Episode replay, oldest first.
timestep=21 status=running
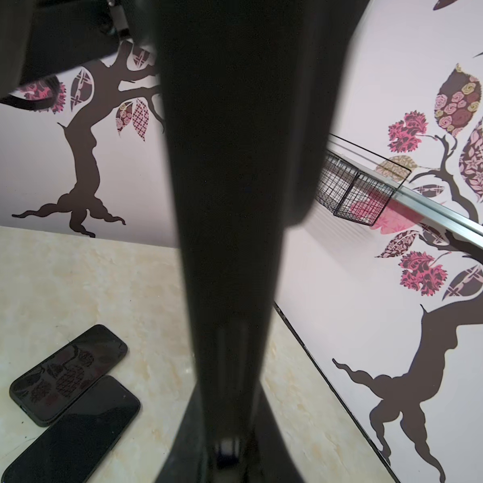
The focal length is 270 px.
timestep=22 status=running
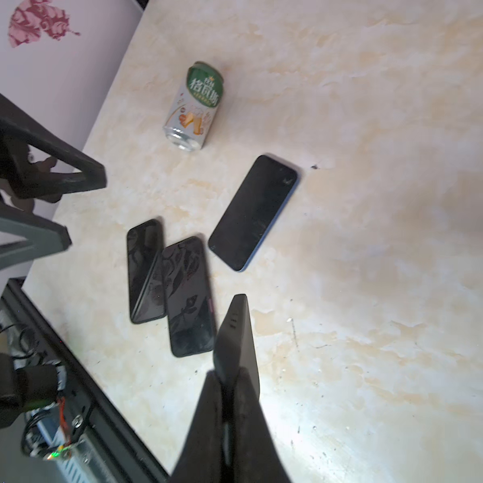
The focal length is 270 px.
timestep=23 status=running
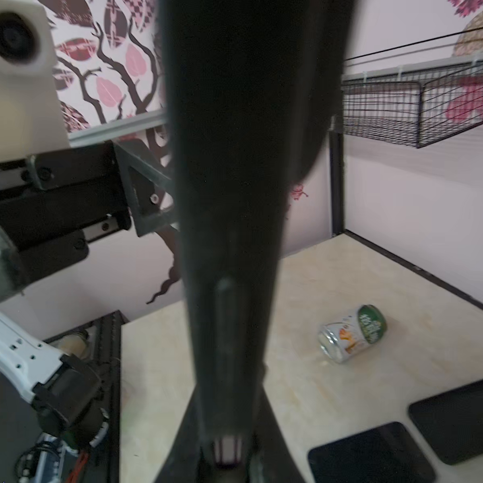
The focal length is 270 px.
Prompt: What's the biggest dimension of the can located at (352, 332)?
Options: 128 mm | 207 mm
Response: 128 mm

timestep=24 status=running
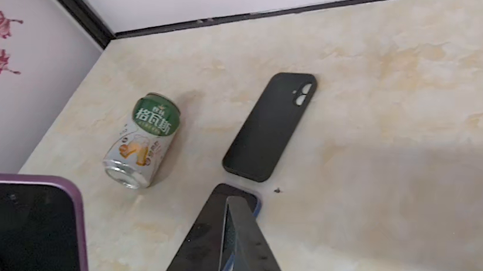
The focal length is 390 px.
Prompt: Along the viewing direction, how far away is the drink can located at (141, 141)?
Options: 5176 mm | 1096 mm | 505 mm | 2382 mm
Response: 505 mm

